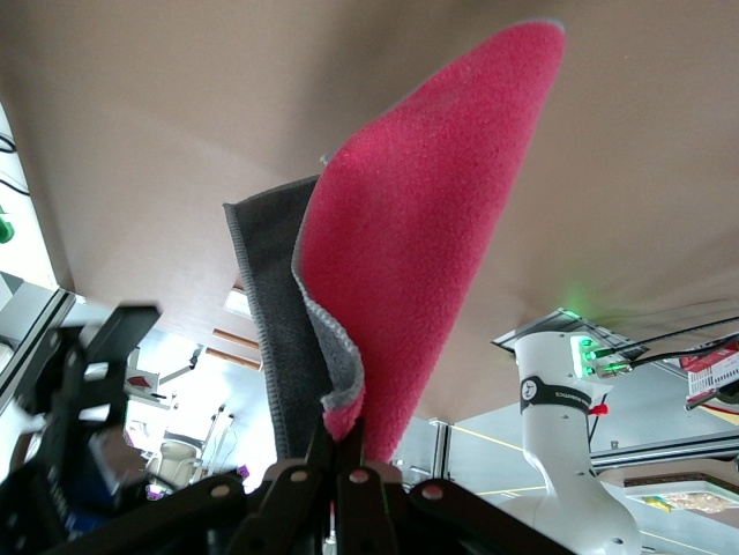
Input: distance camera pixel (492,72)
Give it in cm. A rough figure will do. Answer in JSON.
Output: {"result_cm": 22}
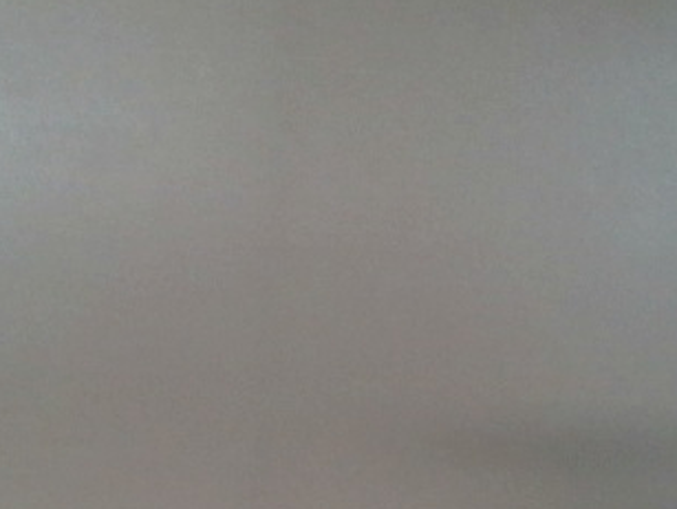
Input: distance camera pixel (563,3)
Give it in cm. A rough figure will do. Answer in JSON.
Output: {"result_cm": 57}
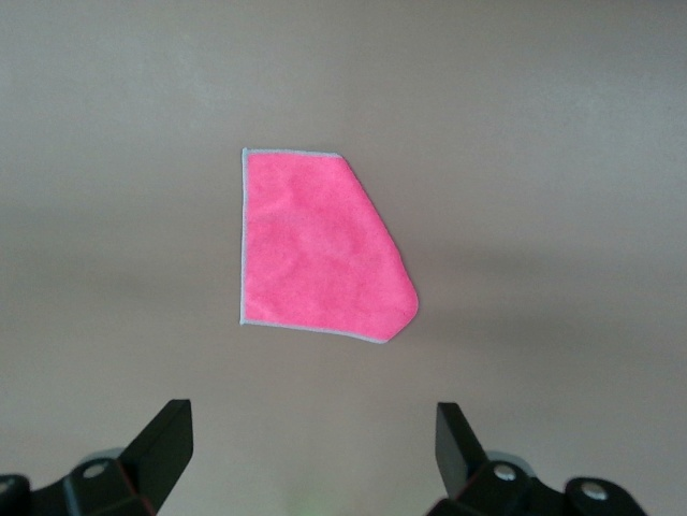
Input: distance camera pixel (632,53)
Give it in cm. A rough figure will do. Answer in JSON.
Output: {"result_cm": 47}
